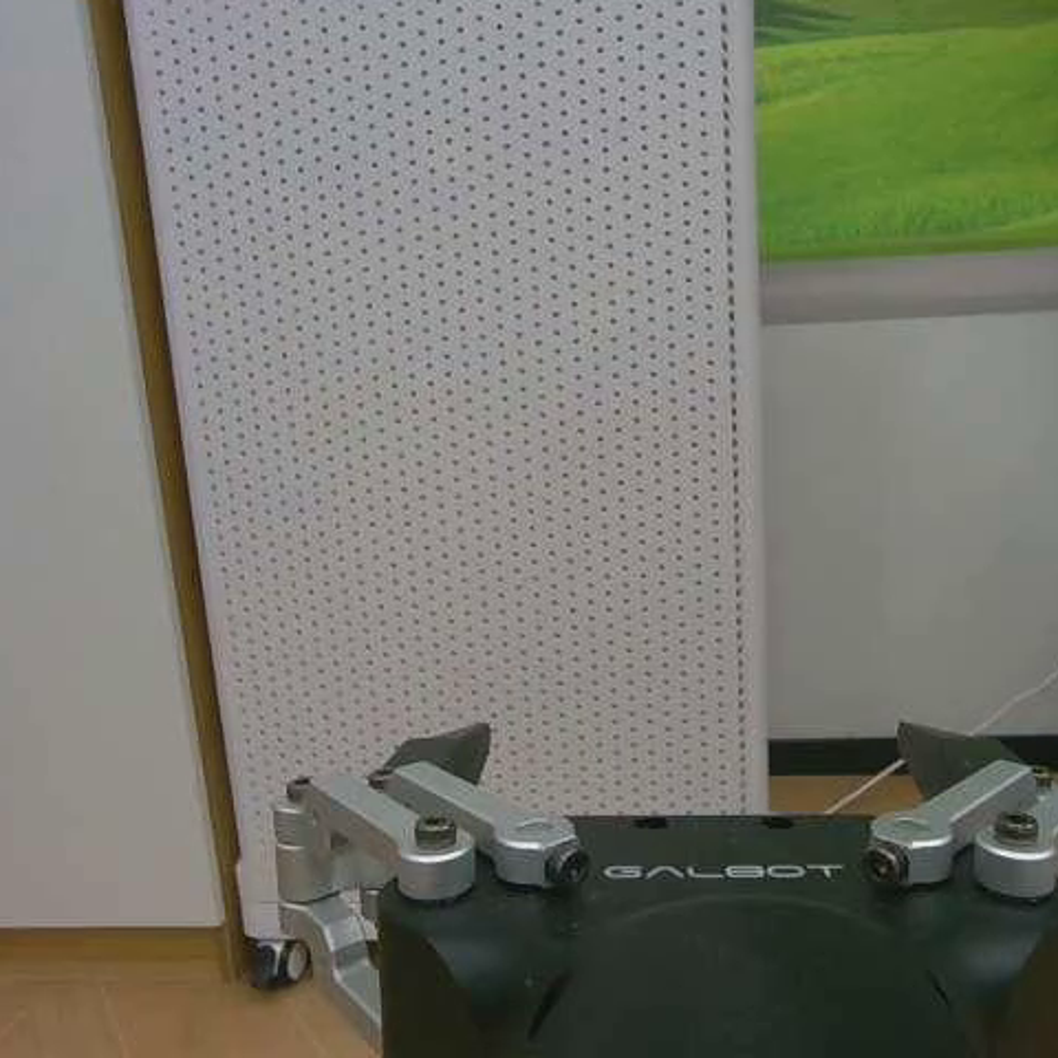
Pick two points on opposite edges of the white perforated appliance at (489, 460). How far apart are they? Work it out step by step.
True span ≈ 53.0 cm
Edges: (190, 468), (754, 454)
Span in the image = √((754 - 190)² + (468 - 454)²) = 564 px
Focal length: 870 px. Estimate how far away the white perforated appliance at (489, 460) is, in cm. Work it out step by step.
Depth = focal length × true span / span in the image = 870 × 53.0 / 564 = 81.8 cm
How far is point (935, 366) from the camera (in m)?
1.22
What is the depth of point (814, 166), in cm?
118.2
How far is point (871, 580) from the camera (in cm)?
129.3
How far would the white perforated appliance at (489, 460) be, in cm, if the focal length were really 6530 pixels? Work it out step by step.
Depth = focal length × true span / span in the image = 6530 × 53.0 / 564 = 613.6 cm
